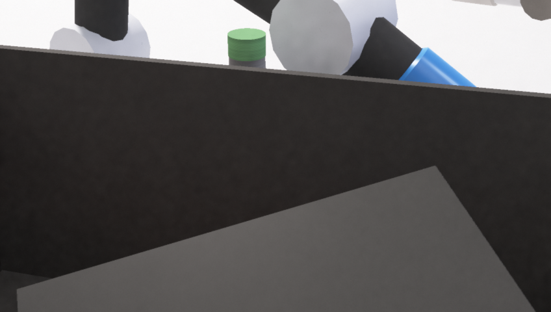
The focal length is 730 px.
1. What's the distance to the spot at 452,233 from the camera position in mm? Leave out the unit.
389
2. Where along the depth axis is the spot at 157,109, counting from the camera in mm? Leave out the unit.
556
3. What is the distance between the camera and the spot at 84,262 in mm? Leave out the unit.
644
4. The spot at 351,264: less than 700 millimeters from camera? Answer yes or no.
yes
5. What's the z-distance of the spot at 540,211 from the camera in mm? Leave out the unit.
513
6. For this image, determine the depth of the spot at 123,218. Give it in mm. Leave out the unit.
611
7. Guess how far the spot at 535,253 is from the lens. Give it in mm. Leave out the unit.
529
